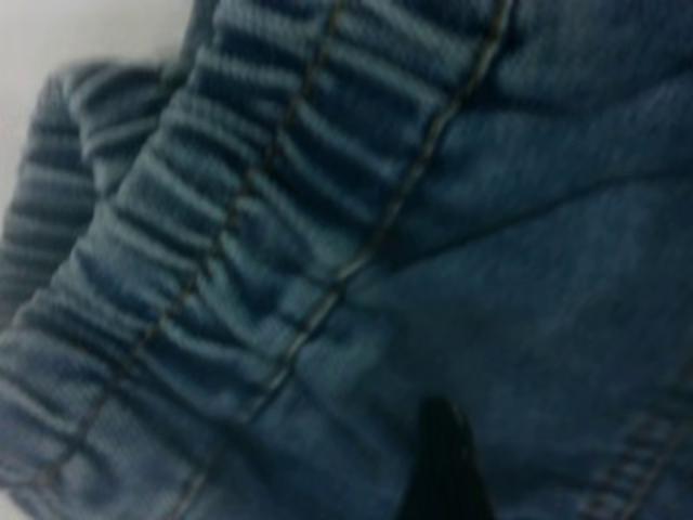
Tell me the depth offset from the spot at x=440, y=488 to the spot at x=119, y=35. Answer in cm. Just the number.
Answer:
6.4
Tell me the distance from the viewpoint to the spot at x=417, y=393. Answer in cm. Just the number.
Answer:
14.4
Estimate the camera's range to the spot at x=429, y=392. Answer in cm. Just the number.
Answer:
14.4
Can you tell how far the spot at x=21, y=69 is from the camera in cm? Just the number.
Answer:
16.4
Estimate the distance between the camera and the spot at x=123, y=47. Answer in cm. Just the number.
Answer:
15.5
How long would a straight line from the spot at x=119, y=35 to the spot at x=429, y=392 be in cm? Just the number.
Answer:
10.9
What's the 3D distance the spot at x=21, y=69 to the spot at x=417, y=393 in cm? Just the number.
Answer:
12.4
